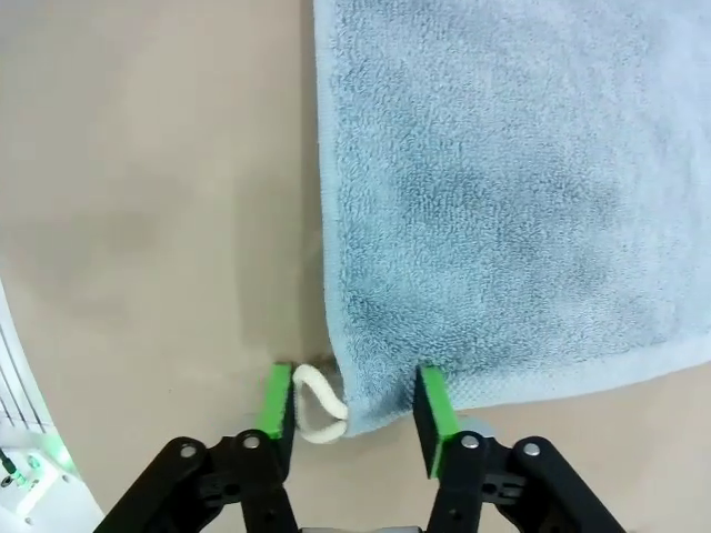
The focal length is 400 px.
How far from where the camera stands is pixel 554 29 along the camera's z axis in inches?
4.25

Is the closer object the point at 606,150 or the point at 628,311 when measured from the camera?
the point at 606,150

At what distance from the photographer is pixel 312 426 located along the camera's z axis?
155 mm

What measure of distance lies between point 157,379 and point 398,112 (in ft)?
0.44

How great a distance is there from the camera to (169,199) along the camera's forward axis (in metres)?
0.12

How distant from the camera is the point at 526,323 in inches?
5.60

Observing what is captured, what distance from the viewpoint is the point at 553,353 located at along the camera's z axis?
5.81 inches

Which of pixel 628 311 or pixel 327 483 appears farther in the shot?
pixel 327 483

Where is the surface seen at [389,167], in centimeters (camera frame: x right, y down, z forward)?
(1.0, -3.4, 12.3)

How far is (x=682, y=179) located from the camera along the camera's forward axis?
12.5 centimetres

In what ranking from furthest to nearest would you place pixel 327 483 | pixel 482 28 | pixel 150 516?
pixel 327 483, pixel 482 28, pixel 150 516

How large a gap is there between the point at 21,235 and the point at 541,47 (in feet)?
0.69

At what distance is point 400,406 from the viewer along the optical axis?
149mm

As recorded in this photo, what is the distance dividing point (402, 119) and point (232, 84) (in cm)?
5.5

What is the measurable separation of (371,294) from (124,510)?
0.10 metres

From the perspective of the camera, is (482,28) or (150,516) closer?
(150,516)

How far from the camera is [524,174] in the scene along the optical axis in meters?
0.12

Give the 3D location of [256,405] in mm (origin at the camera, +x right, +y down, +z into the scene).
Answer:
(-40, 52, 151)

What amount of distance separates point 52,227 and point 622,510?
0.36 metres

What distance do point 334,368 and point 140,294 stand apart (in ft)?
0.26

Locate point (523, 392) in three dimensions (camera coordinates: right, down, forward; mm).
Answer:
(69, 49, 151)

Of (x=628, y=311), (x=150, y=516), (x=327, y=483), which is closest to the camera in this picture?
(x=150, y=516)

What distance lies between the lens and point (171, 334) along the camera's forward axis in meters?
0.14
